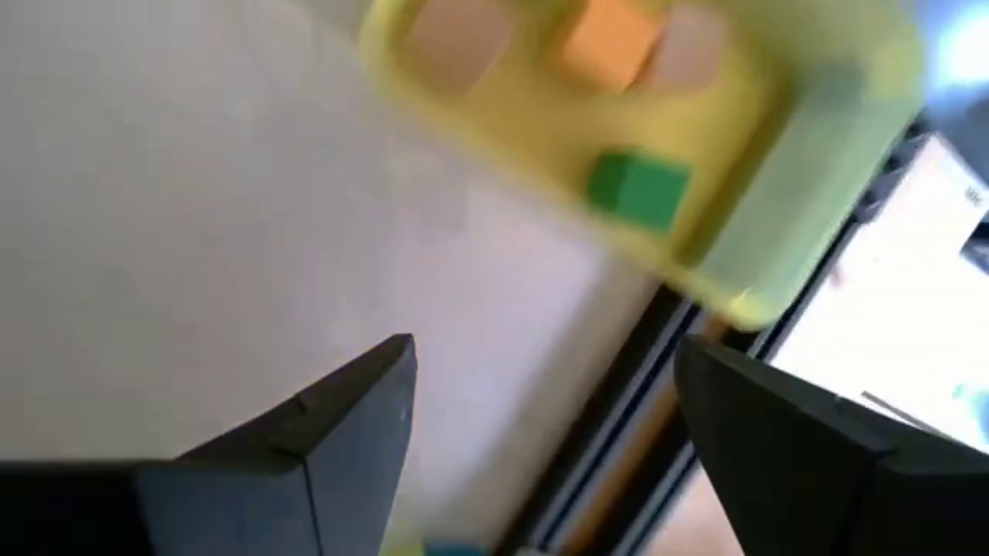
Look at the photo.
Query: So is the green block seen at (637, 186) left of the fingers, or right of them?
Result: Pretty sure it's right.
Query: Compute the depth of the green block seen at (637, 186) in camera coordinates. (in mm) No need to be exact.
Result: The green block seen at (637, 186) sits about 208 millimetres away.
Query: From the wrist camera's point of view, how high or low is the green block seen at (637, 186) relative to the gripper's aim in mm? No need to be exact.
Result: Should be 19 millimetres up.
